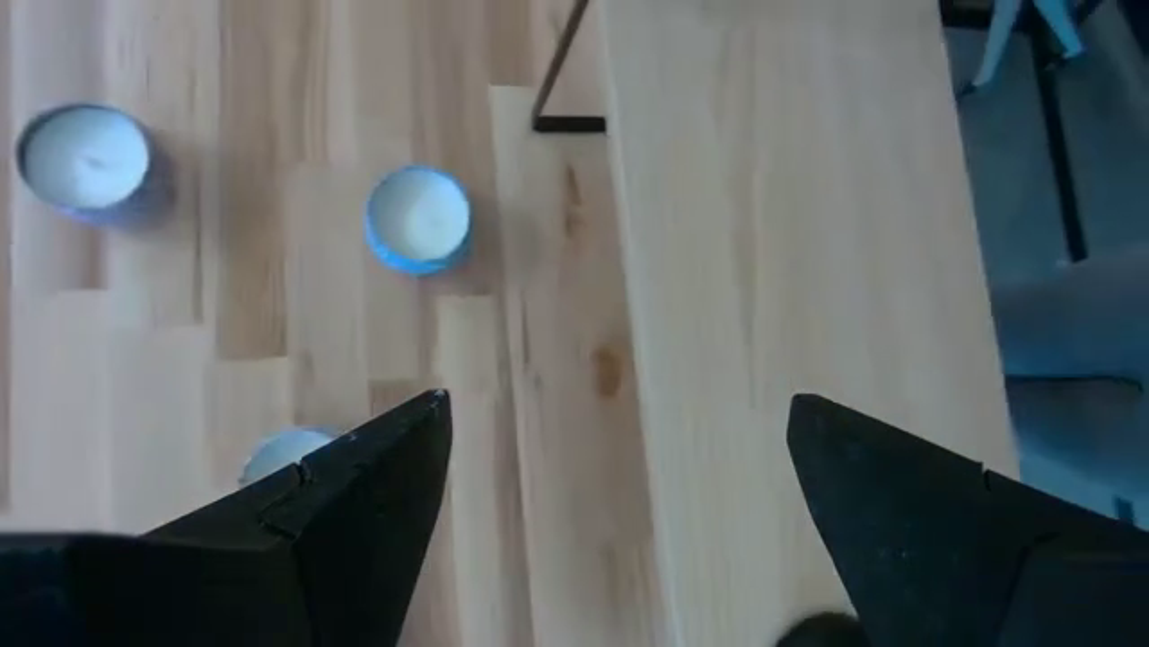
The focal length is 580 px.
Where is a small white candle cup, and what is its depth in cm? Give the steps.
Location: (417, 218)
Opposite edges: (417, 166), (417, 274)
Size in pixels = 274 - 166 = 108 px
Real size ~ 6.4 cm
Depth = focal length * real size / size in pixels = 580 * 6.4 / 108 = 34.4 cm
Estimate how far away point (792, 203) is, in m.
0.28
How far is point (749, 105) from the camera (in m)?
0.28
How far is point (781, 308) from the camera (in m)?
0.27
